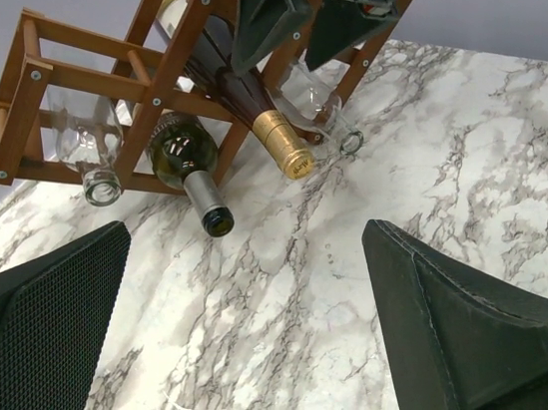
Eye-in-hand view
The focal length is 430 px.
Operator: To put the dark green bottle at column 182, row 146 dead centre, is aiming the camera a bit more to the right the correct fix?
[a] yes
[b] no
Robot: b
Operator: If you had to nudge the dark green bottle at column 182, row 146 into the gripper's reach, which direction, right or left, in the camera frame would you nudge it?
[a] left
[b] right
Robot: b
